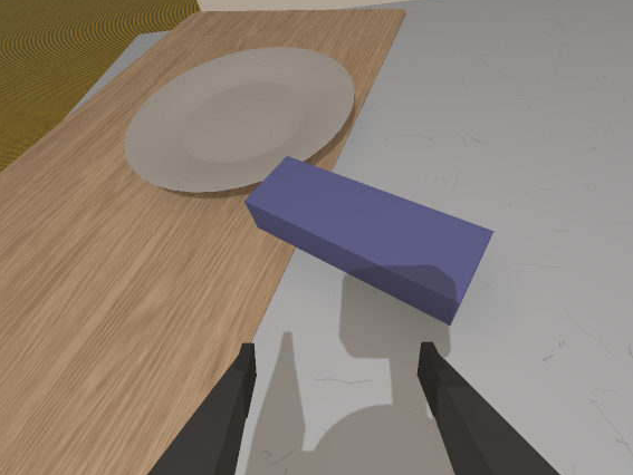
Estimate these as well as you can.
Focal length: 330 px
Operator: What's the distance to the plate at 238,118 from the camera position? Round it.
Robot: 34 centimetres
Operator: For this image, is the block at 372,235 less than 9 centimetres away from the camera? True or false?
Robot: false
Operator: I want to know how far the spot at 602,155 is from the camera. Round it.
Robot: 24 centimetres
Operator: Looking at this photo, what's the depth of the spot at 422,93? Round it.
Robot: 32 centimetres
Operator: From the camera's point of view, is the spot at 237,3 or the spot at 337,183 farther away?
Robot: the spot at 237,3
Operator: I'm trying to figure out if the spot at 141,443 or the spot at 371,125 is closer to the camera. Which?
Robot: the spot at 141,443
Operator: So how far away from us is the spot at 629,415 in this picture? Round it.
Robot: 16 centimetres
